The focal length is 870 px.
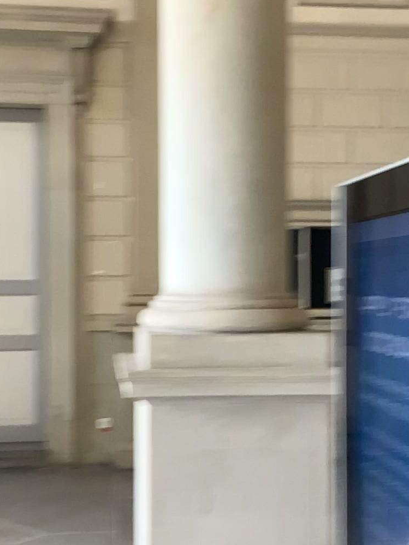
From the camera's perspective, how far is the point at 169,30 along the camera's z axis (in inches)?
136

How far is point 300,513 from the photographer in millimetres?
3341

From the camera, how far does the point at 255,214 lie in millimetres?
3457

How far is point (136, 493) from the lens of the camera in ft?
10.7

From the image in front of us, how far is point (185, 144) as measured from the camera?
3.41 metres

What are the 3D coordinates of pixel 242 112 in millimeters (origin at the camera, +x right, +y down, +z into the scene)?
(151, -631, 3447)

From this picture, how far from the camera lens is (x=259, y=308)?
3429mm

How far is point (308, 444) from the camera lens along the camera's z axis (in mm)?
3348

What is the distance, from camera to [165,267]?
11.3 ft

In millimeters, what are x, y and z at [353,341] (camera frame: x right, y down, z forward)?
(216, 100, 1269)

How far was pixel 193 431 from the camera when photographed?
3281 millimetres
